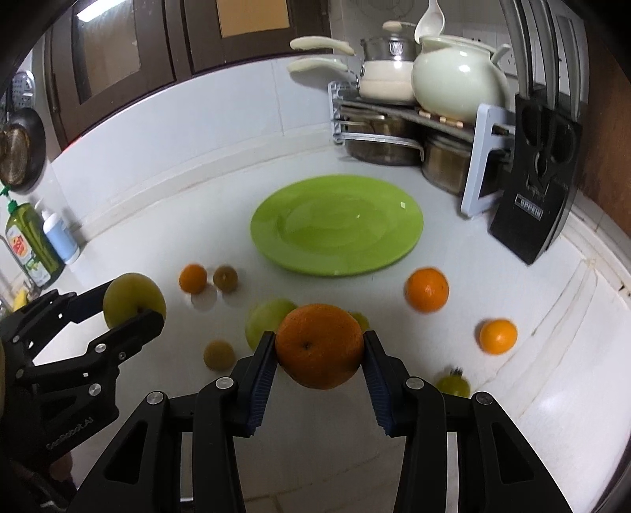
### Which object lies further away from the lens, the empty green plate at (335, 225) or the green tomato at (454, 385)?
the empty green plate

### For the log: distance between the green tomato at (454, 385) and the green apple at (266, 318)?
143 mm

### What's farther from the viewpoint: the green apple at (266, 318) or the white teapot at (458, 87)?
the white teapot

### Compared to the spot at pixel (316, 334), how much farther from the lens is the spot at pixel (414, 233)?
160 mm

